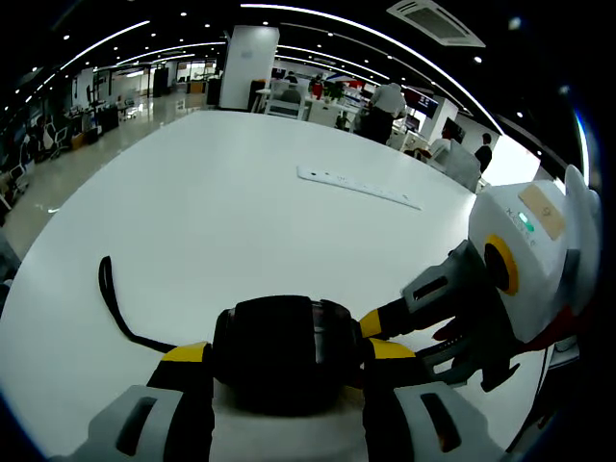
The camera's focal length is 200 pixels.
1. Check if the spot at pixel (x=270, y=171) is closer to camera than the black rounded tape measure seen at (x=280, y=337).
no
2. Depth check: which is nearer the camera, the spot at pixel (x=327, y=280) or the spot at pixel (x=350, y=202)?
spot at pixel (x=327, y=280)
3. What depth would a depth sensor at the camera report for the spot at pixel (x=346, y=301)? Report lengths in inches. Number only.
7.8
